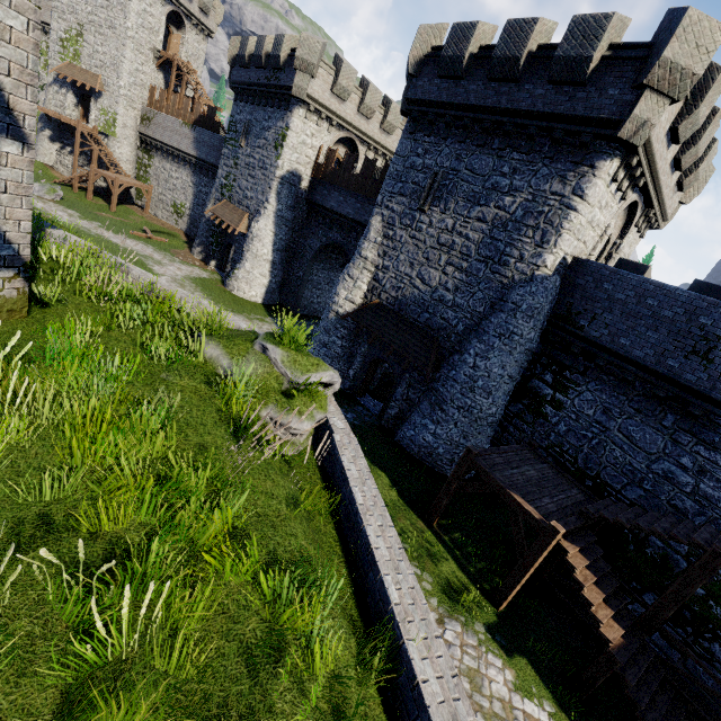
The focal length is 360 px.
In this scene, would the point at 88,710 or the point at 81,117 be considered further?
the point at 81,117

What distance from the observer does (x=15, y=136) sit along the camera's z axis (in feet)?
16.6

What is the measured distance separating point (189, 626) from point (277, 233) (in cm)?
2709

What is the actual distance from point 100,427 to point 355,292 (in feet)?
51.8

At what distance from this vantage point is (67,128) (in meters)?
39.3

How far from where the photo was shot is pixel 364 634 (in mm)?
4250

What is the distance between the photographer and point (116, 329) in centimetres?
716

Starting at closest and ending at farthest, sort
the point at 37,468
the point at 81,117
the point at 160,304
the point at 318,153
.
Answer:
the point at 37,468 < the point at 160,304 < the point at 318,153 < the point at 81,117

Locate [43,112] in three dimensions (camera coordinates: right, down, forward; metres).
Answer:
(-32.38, -25.37, 36.81)

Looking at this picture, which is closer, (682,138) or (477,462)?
(477,462)

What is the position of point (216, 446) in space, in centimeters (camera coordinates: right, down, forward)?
(-215, 129, 539)

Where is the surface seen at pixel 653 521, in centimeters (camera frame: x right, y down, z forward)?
(812, 444, 998)

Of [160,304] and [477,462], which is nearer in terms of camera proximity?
[160,304]

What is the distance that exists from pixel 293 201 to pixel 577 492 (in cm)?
2518

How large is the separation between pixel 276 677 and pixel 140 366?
526 centimetres

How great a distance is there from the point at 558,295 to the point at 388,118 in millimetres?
21131

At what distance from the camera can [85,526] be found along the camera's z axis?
3643 mm

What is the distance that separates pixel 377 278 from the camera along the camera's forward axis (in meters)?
18.9

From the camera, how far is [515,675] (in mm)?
8641

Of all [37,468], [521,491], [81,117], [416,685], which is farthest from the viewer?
[81,117]

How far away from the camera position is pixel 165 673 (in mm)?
2930

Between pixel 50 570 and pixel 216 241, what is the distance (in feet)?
105

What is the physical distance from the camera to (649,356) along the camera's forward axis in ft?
39.2
